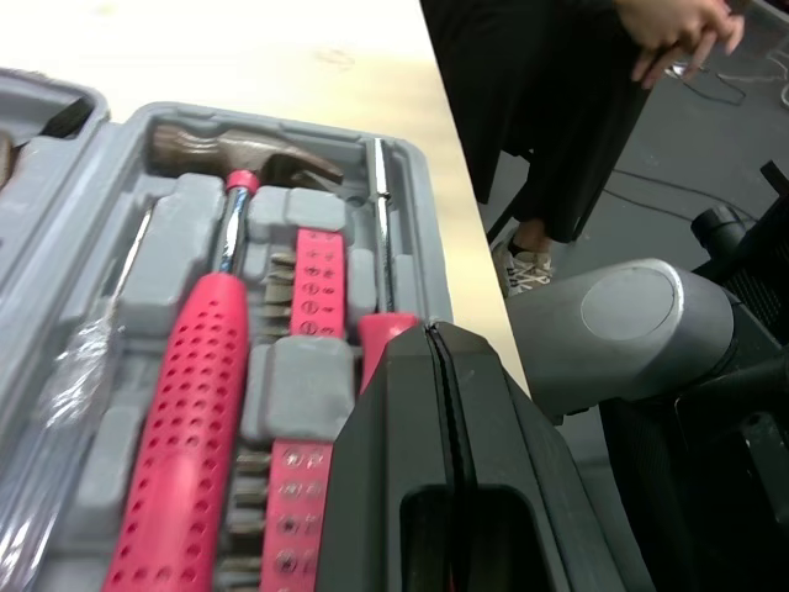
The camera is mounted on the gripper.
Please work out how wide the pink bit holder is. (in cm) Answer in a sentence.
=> That'd be about 1.6cm.
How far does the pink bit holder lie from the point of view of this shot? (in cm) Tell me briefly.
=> 15.0cm from the camera.
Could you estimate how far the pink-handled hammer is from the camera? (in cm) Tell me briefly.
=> 12.4cm, roughly.
